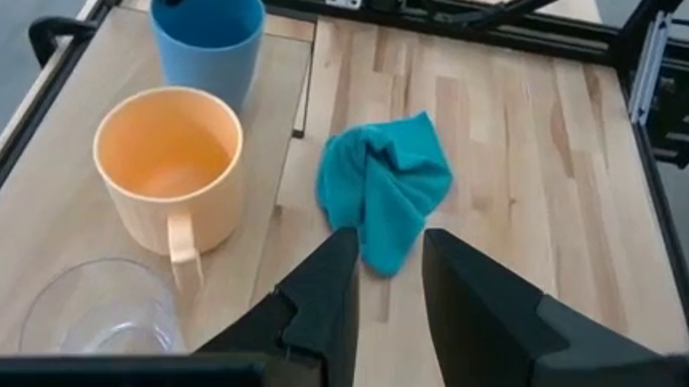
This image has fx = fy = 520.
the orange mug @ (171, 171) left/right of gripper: left
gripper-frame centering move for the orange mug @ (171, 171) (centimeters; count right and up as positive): (-14, -9)
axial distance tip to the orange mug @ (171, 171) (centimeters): 27
